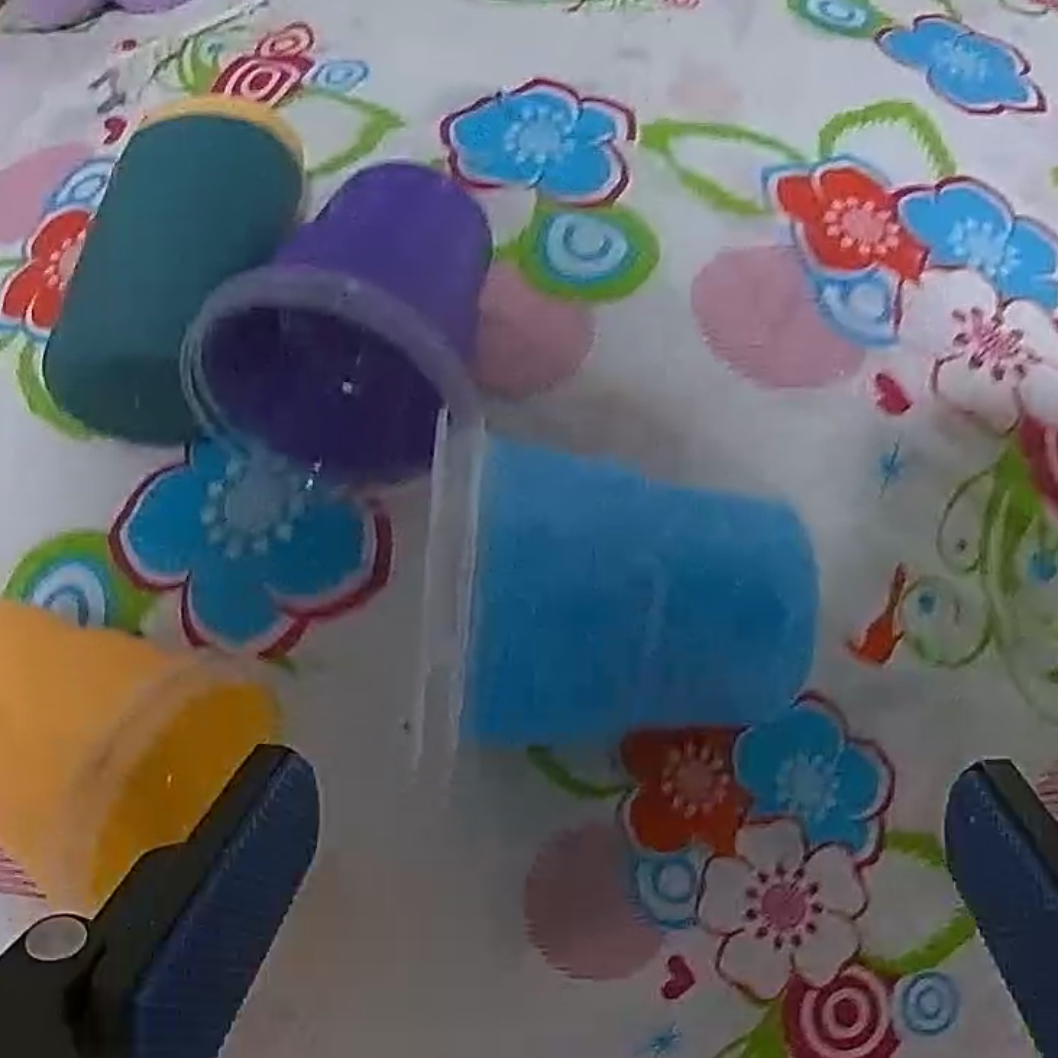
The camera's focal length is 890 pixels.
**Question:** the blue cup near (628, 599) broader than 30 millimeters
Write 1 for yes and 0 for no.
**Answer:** 1

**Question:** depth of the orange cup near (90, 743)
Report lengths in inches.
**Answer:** 5.4

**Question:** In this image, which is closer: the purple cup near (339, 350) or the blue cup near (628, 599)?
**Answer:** blue cup

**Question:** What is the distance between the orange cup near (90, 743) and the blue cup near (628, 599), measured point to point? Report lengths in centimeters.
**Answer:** 10.7

